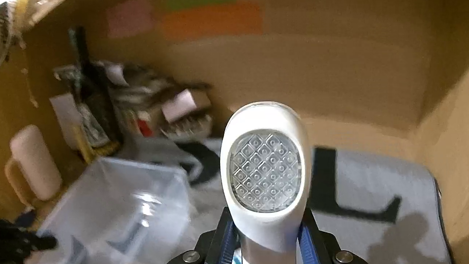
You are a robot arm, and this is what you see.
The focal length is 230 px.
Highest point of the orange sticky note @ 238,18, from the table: 10 inches
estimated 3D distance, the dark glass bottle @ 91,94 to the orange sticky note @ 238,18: 12 inches
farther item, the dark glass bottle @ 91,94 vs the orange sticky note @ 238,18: The orange sticky note
